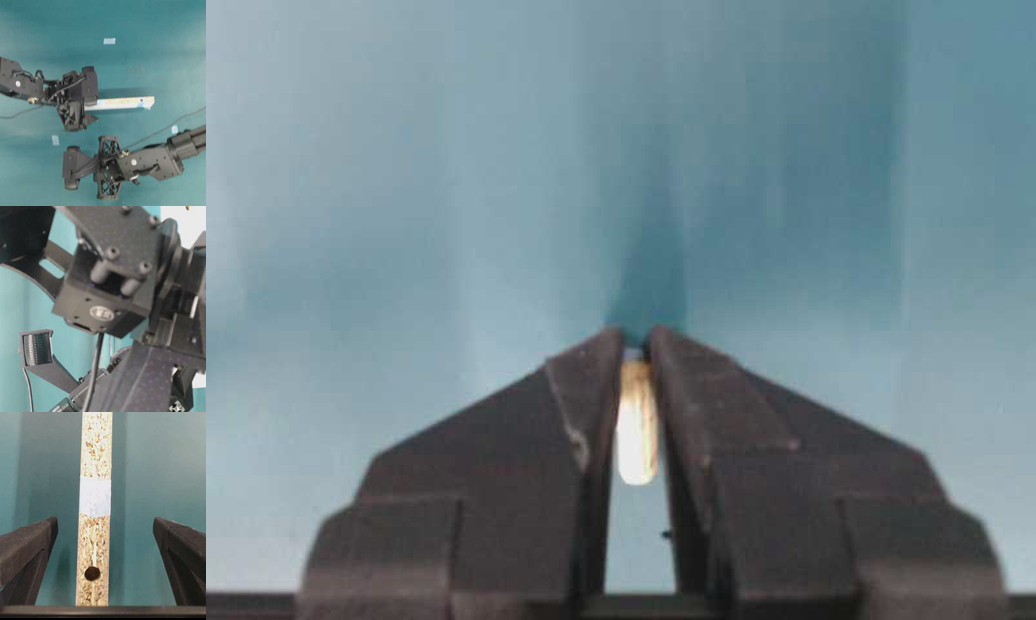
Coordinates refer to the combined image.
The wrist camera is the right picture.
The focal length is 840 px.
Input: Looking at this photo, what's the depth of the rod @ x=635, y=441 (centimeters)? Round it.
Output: 16 centimeters
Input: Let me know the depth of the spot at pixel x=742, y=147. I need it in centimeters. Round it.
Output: 14 centimeters
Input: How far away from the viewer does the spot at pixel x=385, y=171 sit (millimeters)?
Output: 144 millimeters
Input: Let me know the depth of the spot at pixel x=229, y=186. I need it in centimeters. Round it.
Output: 14 centimeters
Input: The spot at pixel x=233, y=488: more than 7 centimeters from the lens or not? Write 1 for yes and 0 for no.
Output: 1
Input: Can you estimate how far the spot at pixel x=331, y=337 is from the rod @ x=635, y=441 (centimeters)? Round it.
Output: 6 centimeters
